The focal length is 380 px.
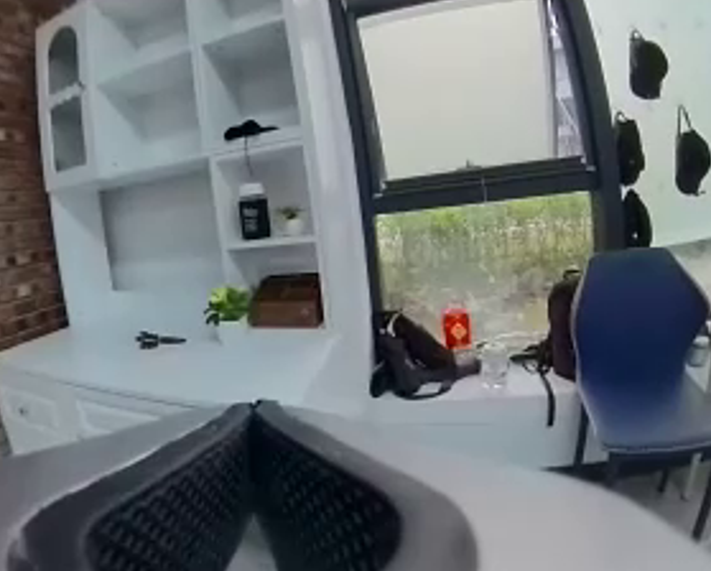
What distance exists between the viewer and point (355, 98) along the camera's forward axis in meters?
1.34

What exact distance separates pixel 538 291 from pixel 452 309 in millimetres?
358

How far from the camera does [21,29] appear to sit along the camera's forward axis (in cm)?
89.3

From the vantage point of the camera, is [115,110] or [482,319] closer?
[115,110]

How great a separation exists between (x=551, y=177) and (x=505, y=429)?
0.89 m

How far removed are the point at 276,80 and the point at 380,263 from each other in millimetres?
839

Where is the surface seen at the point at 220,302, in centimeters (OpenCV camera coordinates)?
(-33.1, 4.8, 92.2)

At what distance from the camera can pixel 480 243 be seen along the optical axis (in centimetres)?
153.6

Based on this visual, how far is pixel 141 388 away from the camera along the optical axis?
0.71 meters

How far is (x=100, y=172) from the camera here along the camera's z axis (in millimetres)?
968

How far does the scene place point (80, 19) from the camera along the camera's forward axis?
0.84 metres

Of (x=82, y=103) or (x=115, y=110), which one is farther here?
(x=115, y=110)

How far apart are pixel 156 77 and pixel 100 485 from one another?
1282 millimetres

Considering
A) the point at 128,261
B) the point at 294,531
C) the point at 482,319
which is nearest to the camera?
the point at 294,531

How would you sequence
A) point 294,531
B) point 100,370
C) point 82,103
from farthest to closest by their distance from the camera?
point 82,103
point 100,370
point 294,531

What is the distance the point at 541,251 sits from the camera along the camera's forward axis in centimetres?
151.1

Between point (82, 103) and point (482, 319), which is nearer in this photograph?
point (82, 103)

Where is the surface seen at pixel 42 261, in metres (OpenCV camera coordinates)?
(-1.147, -0.048, 1.130)

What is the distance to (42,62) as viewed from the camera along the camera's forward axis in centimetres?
90.5

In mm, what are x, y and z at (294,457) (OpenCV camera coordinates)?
(-14, 44, 97)

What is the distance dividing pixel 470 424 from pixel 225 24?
5.086ft

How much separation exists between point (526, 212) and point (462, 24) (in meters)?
0.79

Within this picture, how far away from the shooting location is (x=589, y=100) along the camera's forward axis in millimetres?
1253
